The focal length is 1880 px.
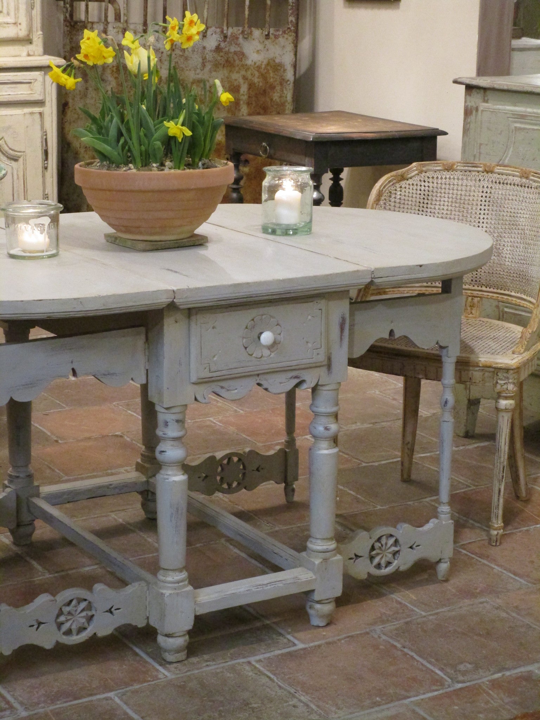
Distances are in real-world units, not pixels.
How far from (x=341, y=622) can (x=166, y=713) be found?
757 mm

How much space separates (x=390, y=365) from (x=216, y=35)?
443 cm

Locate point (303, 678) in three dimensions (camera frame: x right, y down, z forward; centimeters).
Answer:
(7, 64, 377)

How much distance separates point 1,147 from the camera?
8.19 meters

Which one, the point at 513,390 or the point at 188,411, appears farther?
the point at 188,411

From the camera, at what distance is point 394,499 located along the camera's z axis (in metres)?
5.47

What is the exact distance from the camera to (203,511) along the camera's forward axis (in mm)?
4755

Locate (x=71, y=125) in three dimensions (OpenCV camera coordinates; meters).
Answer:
(-0.97, -1.14, 9.12)

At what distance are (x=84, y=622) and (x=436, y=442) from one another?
2692mm

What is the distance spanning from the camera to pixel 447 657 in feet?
12.9

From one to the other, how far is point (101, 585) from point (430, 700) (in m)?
0.69

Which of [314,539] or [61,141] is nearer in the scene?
[314,539]

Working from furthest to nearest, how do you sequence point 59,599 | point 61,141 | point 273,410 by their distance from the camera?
1. point 61,141
2. point 273,410
3. point 59,599

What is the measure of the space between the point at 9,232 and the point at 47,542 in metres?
1.35

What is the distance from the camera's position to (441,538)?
4498 mm

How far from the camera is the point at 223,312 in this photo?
362 centimetres

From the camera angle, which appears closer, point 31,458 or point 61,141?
point 31,458

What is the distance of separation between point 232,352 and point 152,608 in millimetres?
576

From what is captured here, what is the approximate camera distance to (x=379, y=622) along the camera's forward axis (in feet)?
13.8

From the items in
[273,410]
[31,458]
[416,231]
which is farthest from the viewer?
[273,410]

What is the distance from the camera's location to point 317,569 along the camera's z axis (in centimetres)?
407

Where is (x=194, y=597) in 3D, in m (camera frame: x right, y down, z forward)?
(-0.15, 0.49, 3.85)

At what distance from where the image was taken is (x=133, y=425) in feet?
21.3
